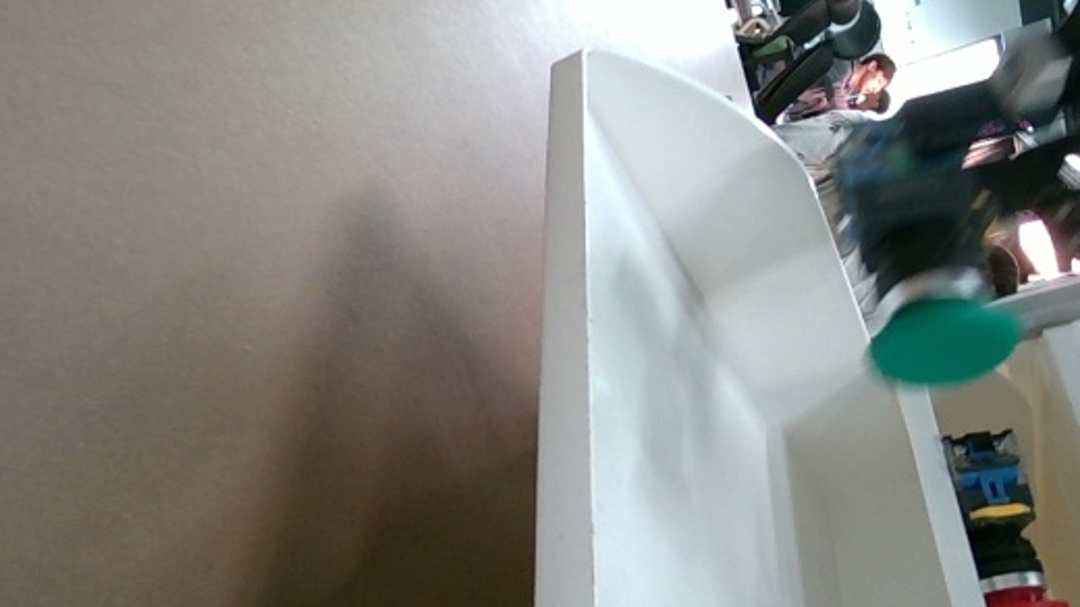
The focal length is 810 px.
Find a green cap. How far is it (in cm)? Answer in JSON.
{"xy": [948, 335], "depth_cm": 26.2}
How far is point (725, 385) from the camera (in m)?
0.35
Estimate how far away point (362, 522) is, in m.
0.23
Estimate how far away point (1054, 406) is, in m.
0.36
